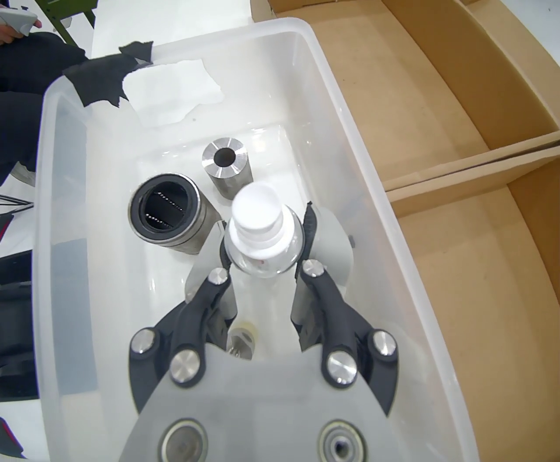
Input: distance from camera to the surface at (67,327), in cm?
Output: roughly 11.3cm
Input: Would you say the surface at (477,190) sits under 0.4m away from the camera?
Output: yes
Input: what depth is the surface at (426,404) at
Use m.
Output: roughly 0.098m
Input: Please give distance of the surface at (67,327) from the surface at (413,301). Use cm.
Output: roughly 18.8cm
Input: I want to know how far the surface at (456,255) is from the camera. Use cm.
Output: roughly 19.1cm
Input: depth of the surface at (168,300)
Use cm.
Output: roughly 19.1cm
